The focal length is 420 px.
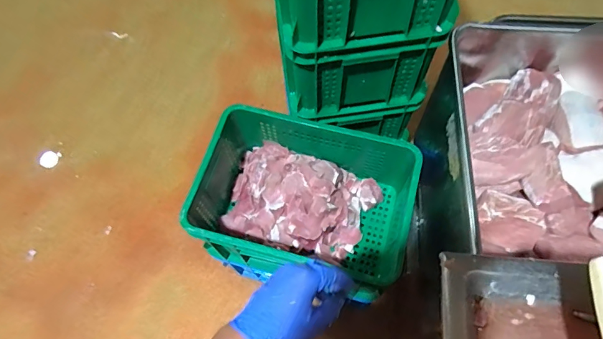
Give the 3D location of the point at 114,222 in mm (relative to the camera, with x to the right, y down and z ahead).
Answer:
(-693, 198, 1553)

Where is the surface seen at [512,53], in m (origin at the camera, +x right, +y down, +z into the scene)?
(0.569, -0.312, 1.112)

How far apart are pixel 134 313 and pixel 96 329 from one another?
130mm

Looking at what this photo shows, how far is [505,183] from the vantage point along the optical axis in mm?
917

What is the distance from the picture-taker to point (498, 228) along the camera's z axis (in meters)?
0.917

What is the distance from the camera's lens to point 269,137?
4.028ft

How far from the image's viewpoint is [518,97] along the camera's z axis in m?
1.057

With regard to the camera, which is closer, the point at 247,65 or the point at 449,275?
the point at 449,275

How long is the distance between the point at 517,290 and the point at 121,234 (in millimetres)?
1379

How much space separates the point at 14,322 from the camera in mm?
1398

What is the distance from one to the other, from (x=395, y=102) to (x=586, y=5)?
5.426ft

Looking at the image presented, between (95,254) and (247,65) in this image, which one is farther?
(247,65)

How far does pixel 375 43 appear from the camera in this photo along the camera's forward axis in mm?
884

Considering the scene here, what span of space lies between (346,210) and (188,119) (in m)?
0.815

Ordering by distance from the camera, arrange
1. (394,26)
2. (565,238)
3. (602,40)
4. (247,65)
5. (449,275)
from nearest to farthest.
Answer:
1. (449,275)
2. (394,26)
3. (565,238)
4. (602,40)
5. (247,65)

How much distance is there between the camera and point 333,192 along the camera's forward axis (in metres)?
1.168

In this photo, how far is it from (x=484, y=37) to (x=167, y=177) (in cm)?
119.4

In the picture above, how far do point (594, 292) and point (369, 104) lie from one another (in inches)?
30.70

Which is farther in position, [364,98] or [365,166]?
[365,166]

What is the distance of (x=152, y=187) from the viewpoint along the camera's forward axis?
5.335 ft

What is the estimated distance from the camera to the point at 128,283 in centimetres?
148.7

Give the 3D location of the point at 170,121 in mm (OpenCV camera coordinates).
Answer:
(-529, -193, 1681)

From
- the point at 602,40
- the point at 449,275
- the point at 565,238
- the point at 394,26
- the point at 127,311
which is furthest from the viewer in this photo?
the point at 127,311
